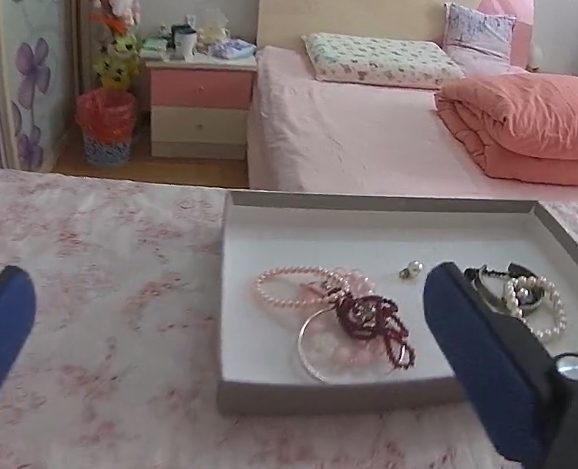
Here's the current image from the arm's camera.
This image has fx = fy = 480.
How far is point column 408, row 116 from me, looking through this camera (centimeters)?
157.4 centimeters
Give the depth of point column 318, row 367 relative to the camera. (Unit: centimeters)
30.3 centimeters
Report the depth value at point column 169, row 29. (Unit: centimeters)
204.8 centimeters
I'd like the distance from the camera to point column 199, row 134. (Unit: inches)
79.1 inches
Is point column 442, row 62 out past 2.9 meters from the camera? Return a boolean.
false
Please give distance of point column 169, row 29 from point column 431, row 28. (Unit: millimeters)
1298 millimeters
